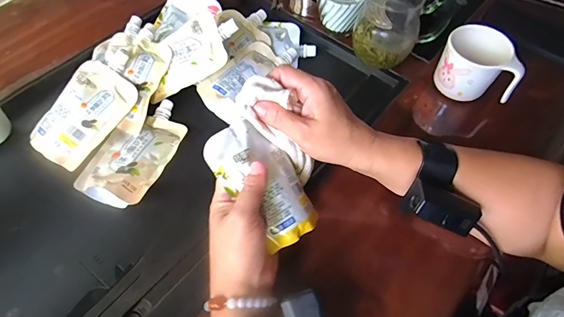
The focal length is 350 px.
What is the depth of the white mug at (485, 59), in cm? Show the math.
Edge pixels: (434, 69), (525, 69)
True span ≈ 11.6 cm
Apparent span = 525 - 434 = 91 px
Distance = focal length * true span / apparent span = 350 * 11.6 / 91 = 44.6 cm
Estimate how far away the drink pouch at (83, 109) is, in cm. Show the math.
Edge pixels: (116, 72), (51, 161)
True span ≈ 13.4 cm
Apparent span = sqrt((116 - 51)^2 + (161 - 72)^2) = 110 px
Distance = focal length * true span / apparent span = 350 * 13.4 / 110 = 42.6 cm
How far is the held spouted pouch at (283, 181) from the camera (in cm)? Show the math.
Edge pixels: (221, 130), (298, 240)
True span ≈ 13.3 cm
Apparent span = sqrt((298 - 221)^2 + (240 - 130)^2) = 134 px
Distance = focal length * true span / apparent span = 350 * 13.3 / 134 = 34.7 cm
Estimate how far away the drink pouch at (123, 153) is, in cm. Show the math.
Edge pixels: (173, 103), (97, 201)
True span ≈ 15.1 cm
Apparent span = sqrt((173 - 97)^2 + (201 - 103)^2) = 124 px
Distance = focal length * true span / apparent span = 350 * 15.1 / 124 = 42.6 cm
